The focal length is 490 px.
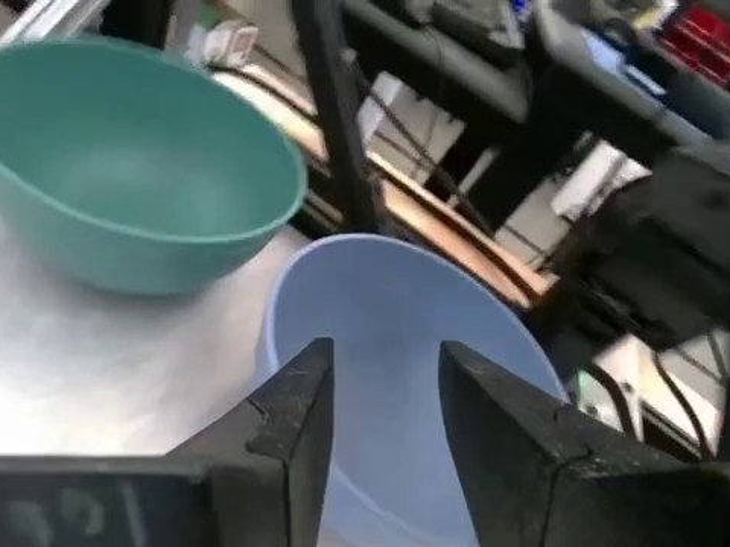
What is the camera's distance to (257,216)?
0.899 ft

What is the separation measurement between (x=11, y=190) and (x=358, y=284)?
0.167 m

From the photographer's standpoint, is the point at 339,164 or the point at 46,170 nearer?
the point at 46,170

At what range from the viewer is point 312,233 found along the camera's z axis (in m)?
0.367

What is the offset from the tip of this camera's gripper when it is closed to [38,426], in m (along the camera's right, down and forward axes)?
(-0.138, 0.043, 0.083)

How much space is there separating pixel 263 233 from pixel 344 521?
121 mm

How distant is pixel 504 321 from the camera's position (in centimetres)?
27.2

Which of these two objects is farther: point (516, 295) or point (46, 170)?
point (516, 295)

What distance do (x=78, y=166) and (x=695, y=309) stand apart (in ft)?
1.098

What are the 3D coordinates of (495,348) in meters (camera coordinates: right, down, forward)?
(0.071, 0.041, 0.274)

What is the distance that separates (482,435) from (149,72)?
0.887 ft

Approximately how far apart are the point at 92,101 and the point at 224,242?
12.9 cm

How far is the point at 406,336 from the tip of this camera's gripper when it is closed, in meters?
0.189

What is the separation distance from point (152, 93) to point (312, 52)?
0.306ft

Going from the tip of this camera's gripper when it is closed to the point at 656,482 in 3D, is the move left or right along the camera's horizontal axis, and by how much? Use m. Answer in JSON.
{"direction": "right", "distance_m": 0.021}

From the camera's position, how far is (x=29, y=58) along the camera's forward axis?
0.720 feet

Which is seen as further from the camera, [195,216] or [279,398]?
[195,216]

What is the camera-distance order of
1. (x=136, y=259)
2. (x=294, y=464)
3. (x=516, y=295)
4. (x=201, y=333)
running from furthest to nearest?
1. (x=516, y=295)
2. (x=201, y=333)
3. (x=136, y=259)
4. (x=294, y=464)

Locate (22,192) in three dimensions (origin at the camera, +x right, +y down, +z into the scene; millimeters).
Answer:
(-124, -30, 171)

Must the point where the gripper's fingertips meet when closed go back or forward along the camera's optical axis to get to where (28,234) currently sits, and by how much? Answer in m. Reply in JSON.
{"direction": "forward", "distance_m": 0.082}

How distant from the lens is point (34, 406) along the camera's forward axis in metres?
0.197

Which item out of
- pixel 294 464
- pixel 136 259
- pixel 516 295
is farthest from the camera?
pixel 516 295

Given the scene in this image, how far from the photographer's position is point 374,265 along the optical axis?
0.904 ft

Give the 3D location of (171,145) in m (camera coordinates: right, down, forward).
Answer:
(-0.116, -0.076, 0.288)

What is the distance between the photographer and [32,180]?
0.231 metres

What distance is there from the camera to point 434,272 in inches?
11.21

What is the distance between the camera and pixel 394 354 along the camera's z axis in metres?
0.297
